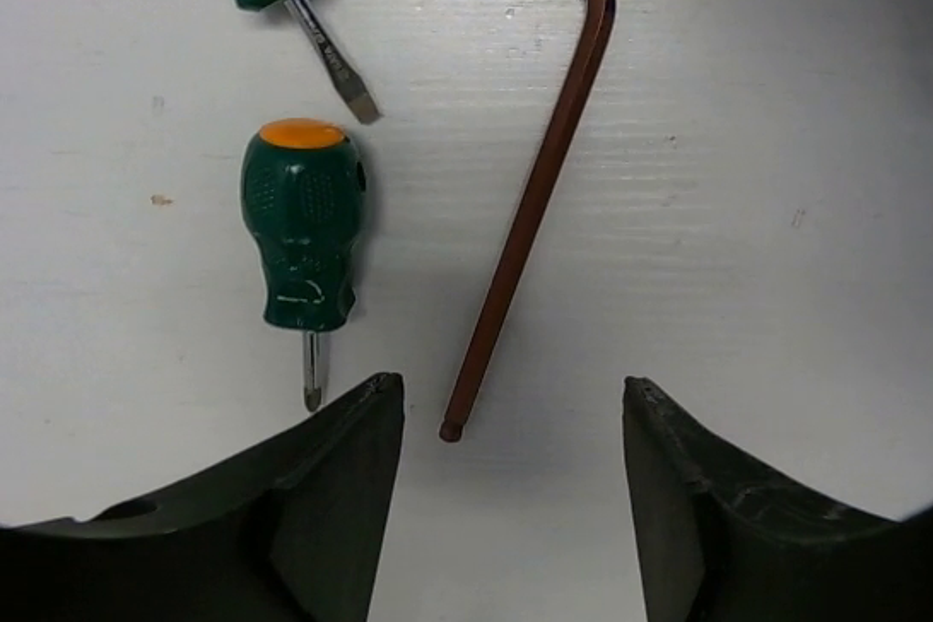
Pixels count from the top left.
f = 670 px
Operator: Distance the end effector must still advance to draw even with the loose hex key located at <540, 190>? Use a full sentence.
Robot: Along the gripper's pointing direction, the loose hex key located at <540, 190> lies ahead of the fingertips by 7.8 centimeters.
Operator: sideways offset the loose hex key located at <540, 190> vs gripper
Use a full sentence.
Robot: The TCP must translate sideways to align with the loose hex key located at <540, 190>, by 0.7 centimeters right.
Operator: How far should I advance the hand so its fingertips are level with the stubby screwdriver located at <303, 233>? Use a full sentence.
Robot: The forward distance from the fingertips along the gripper's pointing direction to the stubby screwdriver located at <303, 233> is 5.2 centimeters.
